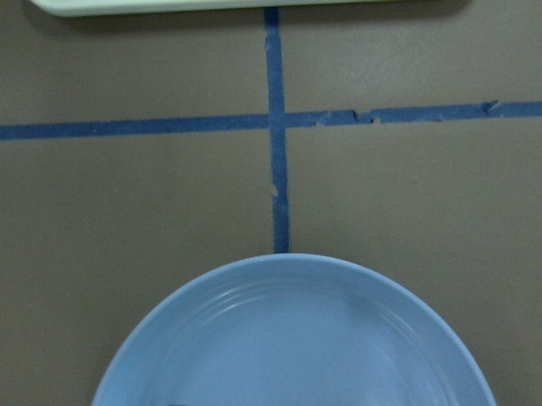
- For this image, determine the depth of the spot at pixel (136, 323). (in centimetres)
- Roughly 22.2 cm.
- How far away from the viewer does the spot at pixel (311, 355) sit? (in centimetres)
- Roughly 21.3 cm.
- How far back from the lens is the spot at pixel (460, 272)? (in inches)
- Roughly 8.8 in.
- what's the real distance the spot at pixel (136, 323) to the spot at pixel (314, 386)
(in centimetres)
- Roughly 10.5 cm.
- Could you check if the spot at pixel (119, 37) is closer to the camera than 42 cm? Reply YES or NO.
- YES.
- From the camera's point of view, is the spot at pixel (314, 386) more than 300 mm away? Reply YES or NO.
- NO.
